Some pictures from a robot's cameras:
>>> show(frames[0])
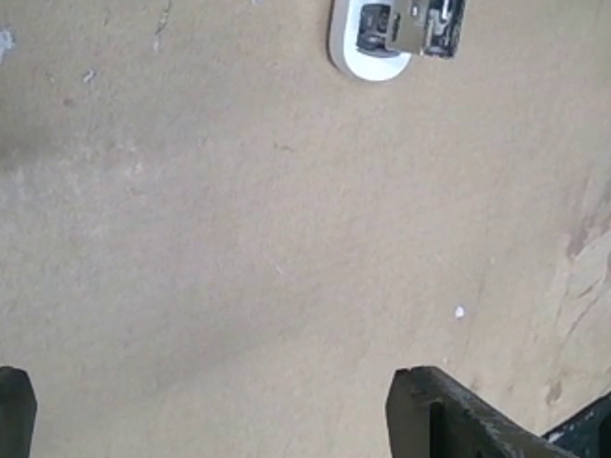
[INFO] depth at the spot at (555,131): 33.2 centimetres.
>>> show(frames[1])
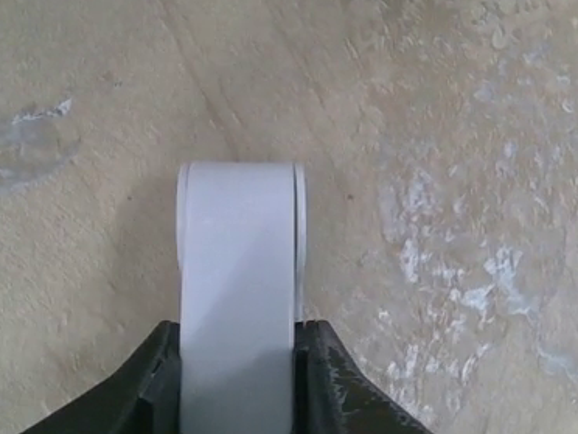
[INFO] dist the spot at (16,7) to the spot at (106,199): 5.3 centimetres.
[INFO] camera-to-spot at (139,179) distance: 16.2 centimetres.
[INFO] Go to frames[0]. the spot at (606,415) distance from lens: 44.4 centimetres.
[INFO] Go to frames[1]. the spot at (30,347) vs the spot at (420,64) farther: The spot at (420,64).
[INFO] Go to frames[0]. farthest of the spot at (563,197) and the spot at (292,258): The spot at (563,197).
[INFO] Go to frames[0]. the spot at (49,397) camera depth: 21.2 centimetres.
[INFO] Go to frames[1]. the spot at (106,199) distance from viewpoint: 15.9 centimetres.
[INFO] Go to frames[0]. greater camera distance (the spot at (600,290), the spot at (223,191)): The spot at (600,290).
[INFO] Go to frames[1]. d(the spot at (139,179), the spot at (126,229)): 1.3 centimetres.
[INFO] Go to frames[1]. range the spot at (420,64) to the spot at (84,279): 10.9 centimetres.
